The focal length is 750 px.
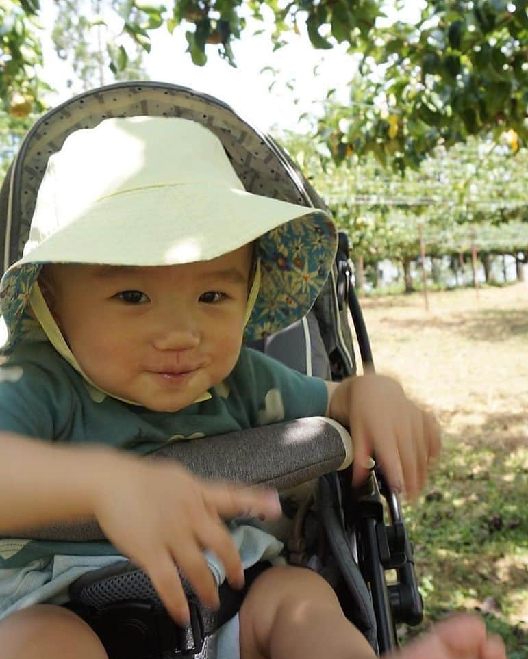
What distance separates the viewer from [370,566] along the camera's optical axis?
4.31 ft

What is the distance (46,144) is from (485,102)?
2.66 meters

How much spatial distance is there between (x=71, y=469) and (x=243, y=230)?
41cm

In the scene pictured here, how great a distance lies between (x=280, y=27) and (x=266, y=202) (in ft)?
11.0

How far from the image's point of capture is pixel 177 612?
0.78 metres

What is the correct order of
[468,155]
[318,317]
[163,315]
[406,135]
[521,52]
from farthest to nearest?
[468,155] > [406,135] > [521,52] > [318,317] > [163,315]

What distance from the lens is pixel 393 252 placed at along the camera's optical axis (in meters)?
27.2

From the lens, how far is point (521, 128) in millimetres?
4115

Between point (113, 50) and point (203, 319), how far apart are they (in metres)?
2.62

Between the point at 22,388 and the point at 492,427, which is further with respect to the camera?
the point at 492,427

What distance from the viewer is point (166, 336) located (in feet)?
3.62

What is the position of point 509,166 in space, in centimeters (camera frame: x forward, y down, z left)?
(1480, -325, -490)

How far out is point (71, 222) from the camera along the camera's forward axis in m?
1.10

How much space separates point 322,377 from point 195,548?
943 millimetres

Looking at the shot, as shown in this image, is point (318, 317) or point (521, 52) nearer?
point (318, 317)

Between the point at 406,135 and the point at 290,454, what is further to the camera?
the point at 406,135

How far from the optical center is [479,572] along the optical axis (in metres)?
3.06

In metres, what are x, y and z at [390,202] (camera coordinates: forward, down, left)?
(16.49, -2.82, -2.79)

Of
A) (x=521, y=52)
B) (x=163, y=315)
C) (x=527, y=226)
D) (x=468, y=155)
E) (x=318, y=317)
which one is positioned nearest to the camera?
(x=163, y=315)

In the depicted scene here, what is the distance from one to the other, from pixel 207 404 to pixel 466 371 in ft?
25.0

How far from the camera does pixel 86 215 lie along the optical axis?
1100mm

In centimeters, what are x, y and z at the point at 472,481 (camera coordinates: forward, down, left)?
(433, 86, -119)

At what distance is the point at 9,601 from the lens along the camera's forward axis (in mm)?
1098
